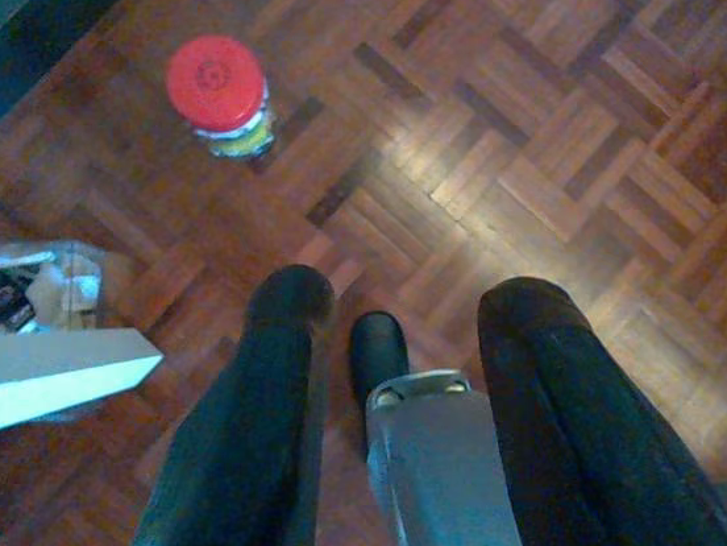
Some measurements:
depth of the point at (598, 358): 7.1 cm
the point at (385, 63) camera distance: 64.9 cm
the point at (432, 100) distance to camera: 65.4 cm
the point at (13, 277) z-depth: 61.1 cm
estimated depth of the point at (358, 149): 65.2 cm
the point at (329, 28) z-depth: 65.1 cm
